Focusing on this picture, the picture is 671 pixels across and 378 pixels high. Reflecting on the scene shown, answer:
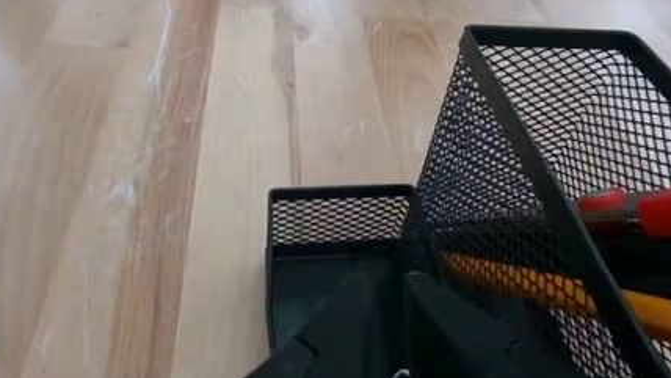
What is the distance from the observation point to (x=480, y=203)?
138 millimetres

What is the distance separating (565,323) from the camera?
10.4 centimetres

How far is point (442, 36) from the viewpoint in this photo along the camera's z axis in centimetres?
32.8

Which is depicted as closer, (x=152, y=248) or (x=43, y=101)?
(x=152, y=248)

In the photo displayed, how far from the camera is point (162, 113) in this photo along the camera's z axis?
24.9 centimetres

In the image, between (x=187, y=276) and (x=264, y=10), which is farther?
(x=264, y=10)

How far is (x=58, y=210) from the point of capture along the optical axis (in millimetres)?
204

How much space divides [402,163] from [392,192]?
0.062 meters

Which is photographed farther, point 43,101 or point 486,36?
point 43,101

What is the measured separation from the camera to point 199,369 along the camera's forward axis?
16.6 centimetres

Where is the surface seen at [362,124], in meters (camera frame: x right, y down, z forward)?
(0.014, -0.033, 0.260)

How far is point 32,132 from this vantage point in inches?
9.12

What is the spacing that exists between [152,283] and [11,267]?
0.170 feet

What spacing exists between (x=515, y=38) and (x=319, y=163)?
0.374 ft

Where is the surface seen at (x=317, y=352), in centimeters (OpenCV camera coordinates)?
(-0.2, 2.2, 6.8)

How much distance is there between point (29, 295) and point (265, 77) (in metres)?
0.157

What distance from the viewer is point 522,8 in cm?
36.7
